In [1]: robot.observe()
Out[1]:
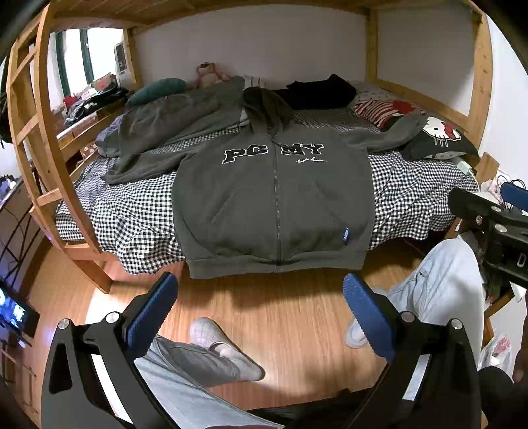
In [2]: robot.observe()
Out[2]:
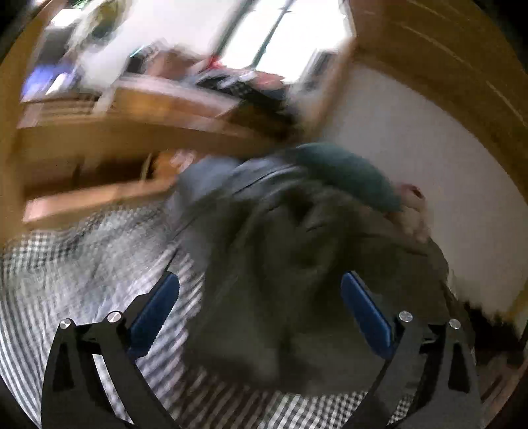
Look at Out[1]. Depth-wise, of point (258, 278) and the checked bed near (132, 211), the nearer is the checked bed near (132, 211).
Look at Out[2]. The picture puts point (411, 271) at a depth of 320 millimetres.
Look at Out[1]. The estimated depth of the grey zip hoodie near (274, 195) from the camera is 516 millimetres.
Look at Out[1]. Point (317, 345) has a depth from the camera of 614 millimetres.
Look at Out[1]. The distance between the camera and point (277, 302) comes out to 762 millimetres.
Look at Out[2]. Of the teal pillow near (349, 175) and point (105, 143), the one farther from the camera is the teal pillow near (349, 175).
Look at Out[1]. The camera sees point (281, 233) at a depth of 492 millimetres.
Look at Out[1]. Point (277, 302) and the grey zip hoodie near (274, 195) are 461 millimetres apart.
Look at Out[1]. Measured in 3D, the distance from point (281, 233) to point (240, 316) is 434 millimetres.
